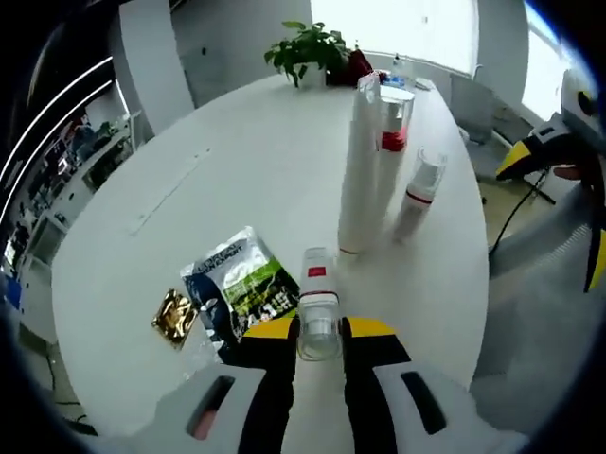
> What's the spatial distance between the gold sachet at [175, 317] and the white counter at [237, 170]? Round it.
11 inches
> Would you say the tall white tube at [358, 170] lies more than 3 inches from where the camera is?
yep
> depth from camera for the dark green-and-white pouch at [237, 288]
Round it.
8 inches
